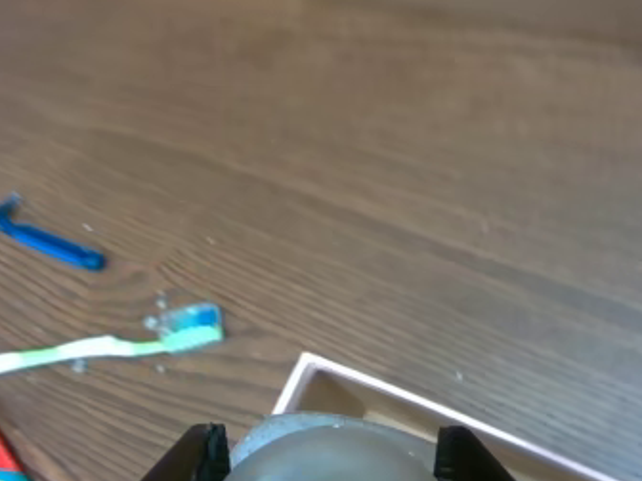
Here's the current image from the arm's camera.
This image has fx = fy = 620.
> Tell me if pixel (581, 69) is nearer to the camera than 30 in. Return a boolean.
True
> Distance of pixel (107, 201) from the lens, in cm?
44.5 cm.
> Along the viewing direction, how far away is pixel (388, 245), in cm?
36.7 cm.
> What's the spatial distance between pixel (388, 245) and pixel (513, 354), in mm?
94 mm.
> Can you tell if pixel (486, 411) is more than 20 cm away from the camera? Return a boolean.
True
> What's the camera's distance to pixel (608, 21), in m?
0.365 m.
